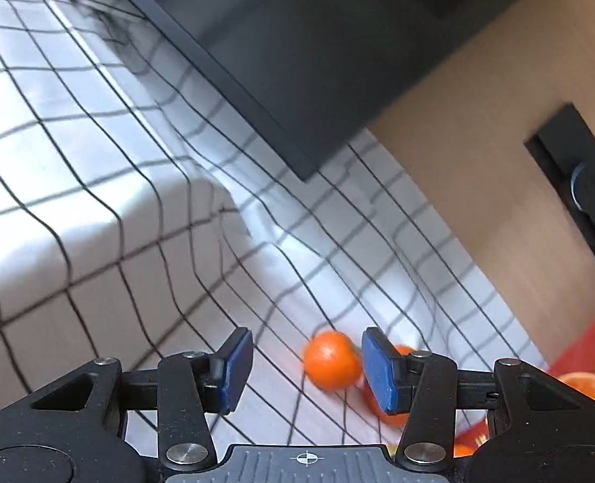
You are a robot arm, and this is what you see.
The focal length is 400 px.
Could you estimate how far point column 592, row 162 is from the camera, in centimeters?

39 cm or so.

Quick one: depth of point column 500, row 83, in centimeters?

41 cm from the camera.

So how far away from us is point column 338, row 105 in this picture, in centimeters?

About 30 cm from the camera.

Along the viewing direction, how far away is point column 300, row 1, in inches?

Estimated at 11 in.

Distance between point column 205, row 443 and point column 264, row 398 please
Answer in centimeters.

The distance is about 18 cm.

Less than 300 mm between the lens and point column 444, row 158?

No

